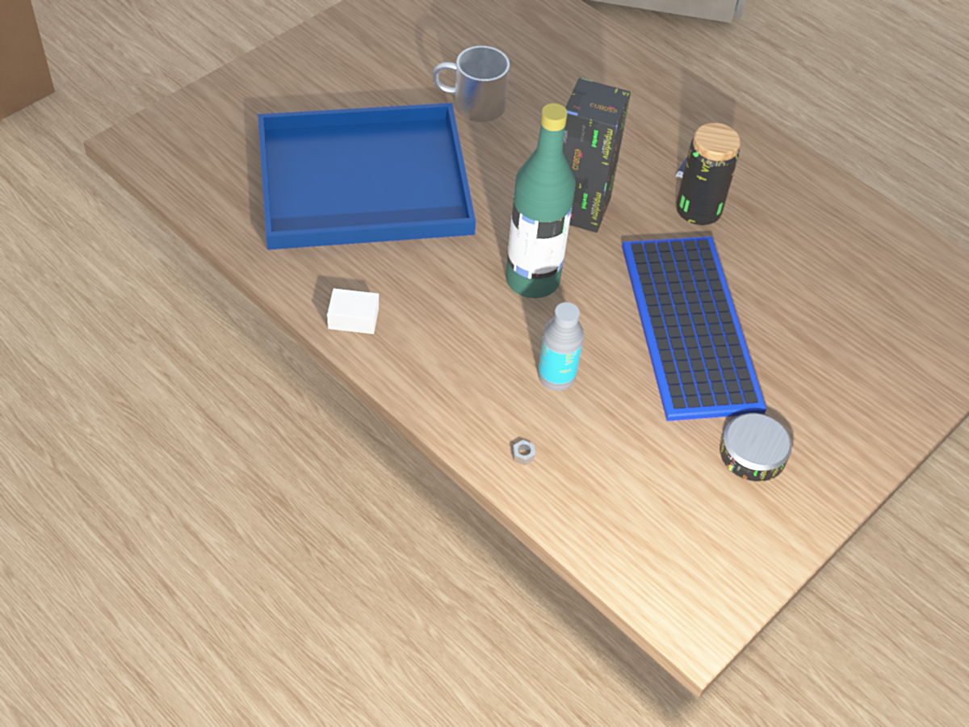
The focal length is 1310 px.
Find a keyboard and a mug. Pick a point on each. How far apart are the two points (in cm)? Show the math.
Keyboard: at (692, 329), depth ≈ 173.9 cm
Mug: at (478, 83), depth ≈ 192.8 cm
Gap in the image plane ≈ 46.6 cm
Depth gap = 192.8 - 173.9 = 18.9 cm
Total distance = √(gap in the image plane² + depth gap²) = √(46.6² + 18.9²) = 50.3 cm
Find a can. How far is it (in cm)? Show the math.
Location: (755, 447)
Opposite edges: (723, 436), (788, 458)
Size in the image = √((788 - 723)² + (458 - 436)²) = 69 px
True size ≈ 8.3 cm
Depth = focal length · true size / size in the image = 1310 · 8.3 / 69 = 157.6 cm
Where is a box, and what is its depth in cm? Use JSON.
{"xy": [593, 148], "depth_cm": 174.0}
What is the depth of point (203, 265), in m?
2.623
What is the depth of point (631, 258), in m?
1.815
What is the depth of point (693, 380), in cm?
168.9
